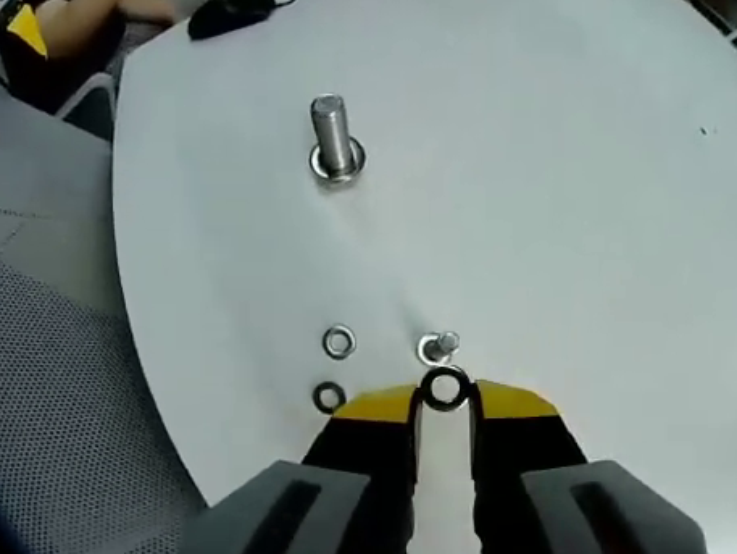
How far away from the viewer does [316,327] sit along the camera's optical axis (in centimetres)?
19.8

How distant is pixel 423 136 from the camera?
0.752ft

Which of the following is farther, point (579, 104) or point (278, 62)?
point (278, 62)

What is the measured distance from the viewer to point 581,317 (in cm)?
18.6

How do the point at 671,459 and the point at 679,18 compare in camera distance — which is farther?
the point at 679,18

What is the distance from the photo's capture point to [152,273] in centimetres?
21.5

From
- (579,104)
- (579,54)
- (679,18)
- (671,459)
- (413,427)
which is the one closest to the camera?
(413,427)

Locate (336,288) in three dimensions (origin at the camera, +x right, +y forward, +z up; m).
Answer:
(-0.019, 0.203, -0.007)

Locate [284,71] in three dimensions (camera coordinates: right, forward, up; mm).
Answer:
(-83, 259, 178)

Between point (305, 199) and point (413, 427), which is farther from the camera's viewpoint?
point (305, 199)

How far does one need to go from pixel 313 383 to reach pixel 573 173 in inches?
9.16

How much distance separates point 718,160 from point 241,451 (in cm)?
52.1

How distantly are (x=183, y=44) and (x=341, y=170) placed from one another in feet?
1.012

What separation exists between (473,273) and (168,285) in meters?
0.208

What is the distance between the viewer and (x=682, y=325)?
0.569ft

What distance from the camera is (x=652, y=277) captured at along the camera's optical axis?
187mm

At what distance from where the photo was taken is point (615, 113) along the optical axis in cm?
22.8

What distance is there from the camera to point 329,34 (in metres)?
0.271

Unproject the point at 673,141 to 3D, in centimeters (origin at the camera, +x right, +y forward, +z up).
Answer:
(30.2, 21.7, 13.0)

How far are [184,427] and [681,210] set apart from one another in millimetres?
422

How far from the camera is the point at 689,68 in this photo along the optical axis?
250 mm

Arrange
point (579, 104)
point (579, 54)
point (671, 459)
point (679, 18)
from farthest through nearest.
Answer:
point (679, 18), point (579, 54), point (579, 104), point (671, 459)

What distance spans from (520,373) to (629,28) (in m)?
0.498
